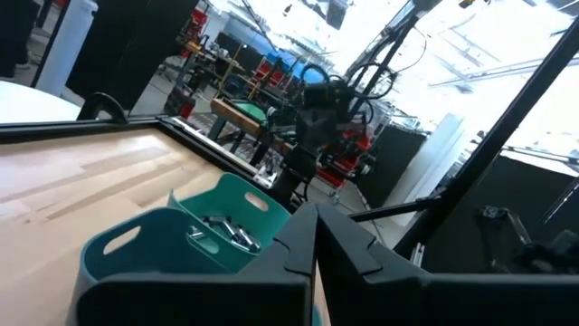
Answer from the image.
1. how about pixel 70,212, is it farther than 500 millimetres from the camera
Nope.
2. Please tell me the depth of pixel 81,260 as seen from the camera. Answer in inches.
8
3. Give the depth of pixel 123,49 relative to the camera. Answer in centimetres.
265
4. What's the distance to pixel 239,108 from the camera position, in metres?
2.00
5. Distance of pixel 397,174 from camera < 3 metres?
Nope.
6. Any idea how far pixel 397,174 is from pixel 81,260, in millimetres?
5057
